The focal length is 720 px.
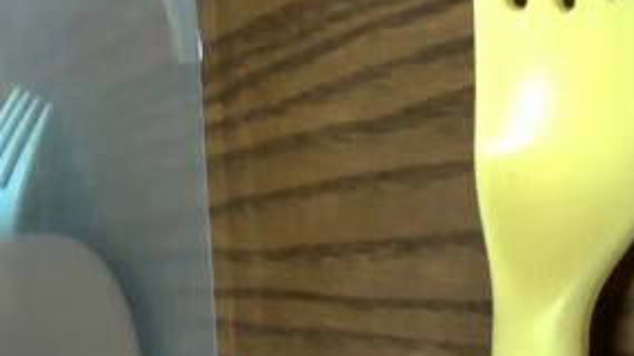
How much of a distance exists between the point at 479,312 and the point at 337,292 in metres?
0.03

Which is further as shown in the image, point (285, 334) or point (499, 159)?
point (285, 334)

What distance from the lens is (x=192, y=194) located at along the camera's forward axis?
147mm

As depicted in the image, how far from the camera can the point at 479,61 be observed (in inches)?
3.64

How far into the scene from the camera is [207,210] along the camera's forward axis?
0.14m

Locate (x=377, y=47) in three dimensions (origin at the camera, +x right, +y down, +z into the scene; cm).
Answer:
(1.0, -2.0, 11.2)

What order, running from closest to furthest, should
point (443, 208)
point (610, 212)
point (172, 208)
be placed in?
point (610, 212) → point (443, 208) → point (172, 208)

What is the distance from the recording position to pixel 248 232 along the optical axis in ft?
0.45

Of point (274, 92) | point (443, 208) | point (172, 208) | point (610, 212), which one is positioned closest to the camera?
point (610, 212)

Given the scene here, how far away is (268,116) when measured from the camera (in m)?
0.13

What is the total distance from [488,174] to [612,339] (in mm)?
26

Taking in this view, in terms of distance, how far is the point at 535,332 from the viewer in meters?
0.09

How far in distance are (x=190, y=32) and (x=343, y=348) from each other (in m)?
0.07

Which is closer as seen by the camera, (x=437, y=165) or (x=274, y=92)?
(x=437, y=165)

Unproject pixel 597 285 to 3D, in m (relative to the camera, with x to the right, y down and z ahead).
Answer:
(0.033, 0.013, 0.082)

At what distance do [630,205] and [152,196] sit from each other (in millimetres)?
105

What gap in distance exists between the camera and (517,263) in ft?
0.29

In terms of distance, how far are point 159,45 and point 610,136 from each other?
100 mm

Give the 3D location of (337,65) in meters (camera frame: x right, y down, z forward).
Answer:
(0.004, -0.018, 0.119)

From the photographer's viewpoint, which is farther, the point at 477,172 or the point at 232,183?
the point at 232,183

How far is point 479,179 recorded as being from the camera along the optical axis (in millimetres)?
92

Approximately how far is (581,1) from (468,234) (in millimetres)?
35

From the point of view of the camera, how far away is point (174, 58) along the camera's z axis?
149mm
